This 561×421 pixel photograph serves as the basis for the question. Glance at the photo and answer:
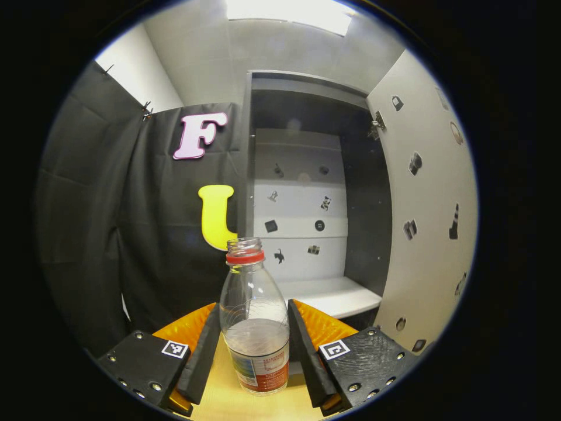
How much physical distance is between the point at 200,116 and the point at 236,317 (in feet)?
3.785

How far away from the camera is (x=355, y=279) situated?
546mm

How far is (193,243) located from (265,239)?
1.237 ft

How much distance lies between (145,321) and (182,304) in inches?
14.52

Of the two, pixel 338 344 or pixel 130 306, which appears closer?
pixel 338 344

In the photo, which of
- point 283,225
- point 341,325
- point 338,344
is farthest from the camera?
point 283,225

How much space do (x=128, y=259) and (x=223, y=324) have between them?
1001mm

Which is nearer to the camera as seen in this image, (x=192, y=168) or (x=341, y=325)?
(x=341, y=325)

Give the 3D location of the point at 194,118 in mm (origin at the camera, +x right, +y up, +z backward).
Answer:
(-487, 625, -892)

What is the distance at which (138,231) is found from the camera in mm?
745

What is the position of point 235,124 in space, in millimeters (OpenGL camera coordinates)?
(-231, 535, -898)

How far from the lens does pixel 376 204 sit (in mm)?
469

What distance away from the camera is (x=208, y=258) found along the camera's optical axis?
760 millimetres

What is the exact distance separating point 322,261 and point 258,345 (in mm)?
559

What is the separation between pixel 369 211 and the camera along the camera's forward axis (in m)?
0.507

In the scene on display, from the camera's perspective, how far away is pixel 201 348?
2.72 inches

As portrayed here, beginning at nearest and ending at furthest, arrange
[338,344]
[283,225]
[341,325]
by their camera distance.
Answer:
[338,344], [341,325], [283,225]

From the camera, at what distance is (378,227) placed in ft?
1.494

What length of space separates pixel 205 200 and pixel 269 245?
391mm

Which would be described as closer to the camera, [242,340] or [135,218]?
[242,340]

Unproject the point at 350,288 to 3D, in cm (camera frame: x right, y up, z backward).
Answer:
(21.9, -26.1, -48.9)

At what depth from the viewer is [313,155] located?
0.660 m

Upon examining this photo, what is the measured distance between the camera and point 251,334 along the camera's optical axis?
104mm
